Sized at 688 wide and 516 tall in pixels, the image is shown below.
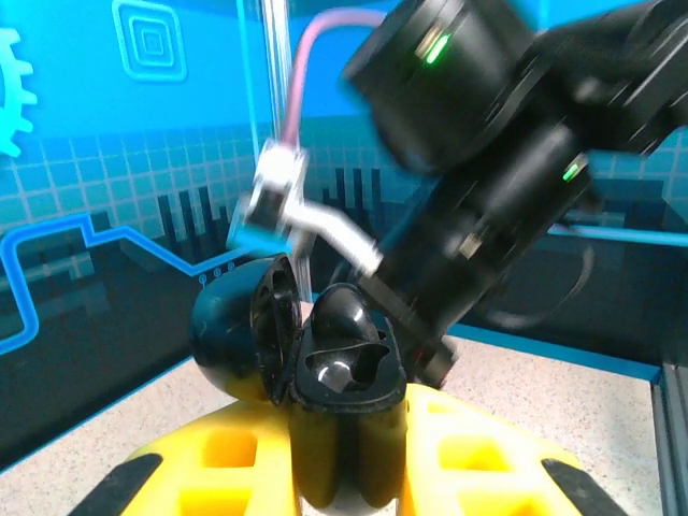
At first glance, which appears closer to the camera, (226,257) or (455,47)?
(455,47)

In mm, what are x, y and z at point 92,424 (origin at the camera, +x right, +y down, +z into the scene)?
(-371, 246, 611)

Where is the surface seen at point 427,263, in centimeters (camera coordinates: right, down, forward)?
(3.8, 0.3, 19.0)

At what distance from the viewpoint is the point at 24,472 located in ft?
1.745

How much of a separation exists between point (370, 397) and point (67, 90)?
67.8cm

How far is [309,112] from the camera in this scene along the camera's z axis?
2.896ft

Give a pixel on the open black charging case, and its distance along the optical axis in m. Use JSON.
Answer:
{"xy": [339, 371], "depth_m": 0.074}

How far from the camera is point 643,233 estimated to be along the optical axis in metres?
0.631

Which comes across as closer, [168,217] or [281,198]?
[281,198]

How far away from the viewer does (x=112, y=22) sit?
23.73 inches

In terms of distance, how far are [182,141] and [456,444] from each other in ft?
2.491

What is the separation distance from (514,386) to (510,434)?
638 millimetres

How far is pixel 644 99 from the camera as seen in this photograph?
0.164m

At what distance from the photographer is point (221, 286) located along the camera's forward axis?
0.073m

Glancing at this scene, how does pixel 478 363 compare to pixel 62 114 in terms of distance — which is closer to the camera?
pixel 62 114

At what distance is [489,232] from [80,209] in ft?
1.998

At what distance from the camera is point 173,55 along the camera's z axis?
68.8cm

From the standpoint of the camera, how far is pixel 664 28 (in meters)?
0.166
